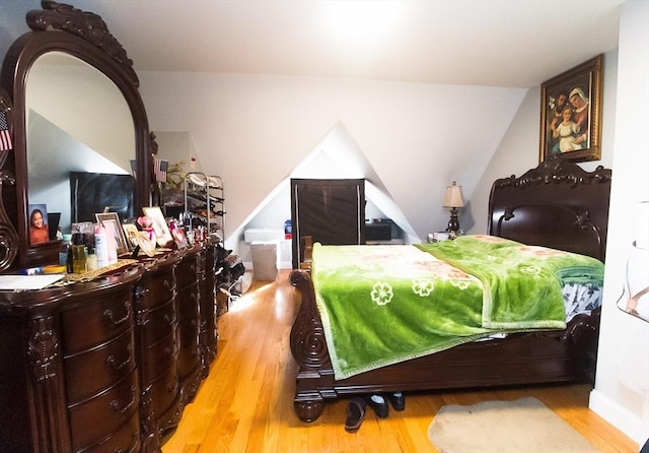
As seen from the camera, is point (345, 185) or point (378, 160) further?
point (345, 185)

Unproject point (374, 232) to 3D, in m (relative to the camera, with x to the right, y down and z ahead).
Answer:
(0.95, 0.11, 6.03)

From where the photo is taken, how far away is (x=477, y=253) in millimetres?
2682

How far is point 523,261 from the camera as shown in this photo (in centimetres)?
216

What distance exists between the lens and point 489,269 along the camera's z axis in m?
2.03

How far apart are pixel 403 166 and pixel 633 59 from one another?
2.35 metres

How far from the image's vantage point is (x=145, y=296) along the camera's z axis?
139cm

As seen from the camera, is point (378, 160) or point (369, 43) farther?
point (378, 160)

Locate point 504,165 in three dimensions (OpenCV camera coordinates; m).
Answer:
(1.99, -0.68, 3.50)

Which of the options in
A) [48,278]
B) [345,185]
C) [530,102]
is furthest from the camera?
[345,185]

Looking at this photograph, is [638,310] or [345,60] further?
[345,60]

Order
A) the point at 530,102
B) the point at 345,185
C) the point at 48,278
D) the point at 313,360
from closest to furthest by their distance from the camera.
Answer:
the point at 48,278 < the point at 313,360 < the point at 530,102 < the point at 345,185

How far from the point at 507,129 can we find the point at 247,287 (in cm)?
370

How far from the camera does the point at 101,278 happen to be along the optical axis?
115 cm

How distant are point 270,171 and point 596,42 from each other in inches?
118

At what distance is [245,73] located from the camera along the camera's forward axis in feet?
9.30

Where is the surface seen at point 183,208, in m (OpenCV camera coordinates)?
(-1.38, -0.17, 3.10)

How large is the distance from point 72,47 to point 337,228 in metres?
4.12

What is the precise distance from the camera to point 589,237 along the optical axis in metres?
2.29

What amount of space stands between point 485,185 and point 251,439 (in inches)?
142

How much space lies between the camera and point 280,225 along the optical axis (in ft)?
19.1

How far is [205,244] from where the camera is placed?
2154 mm

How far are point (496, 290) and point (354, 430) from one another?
1.10m
